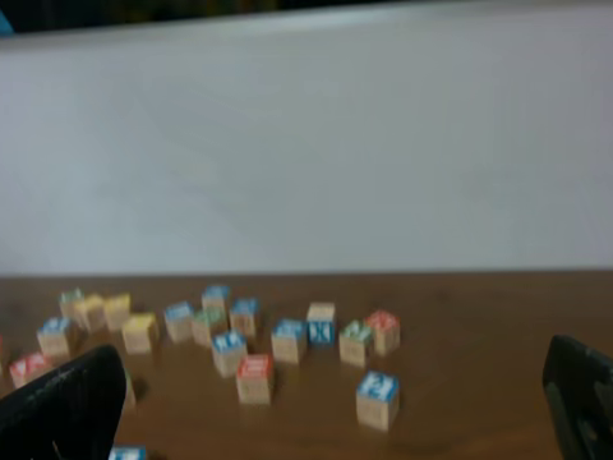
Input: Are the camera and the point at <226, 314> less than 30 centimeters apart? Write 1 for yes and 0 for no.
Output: 0
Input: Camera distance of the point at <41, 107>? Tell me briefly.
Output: Maybe 63.2 centimeters.
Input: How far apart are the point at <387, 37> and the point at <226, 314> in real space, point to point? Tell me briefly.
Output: I'd say 42.4 centimeters.
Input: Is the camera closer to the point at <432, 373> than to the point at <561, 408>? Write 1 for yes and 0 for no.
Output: 0
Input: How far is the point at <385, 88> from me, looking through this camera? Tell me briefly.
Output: The camera is 56.4 centimeters from the point at <385, 88>.
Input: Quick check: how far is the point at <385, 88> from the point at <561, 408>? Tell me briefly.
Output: I'd say 53.5 centimeters.
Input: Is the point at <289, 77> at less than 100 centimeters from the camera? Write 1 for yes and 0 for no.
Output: 1
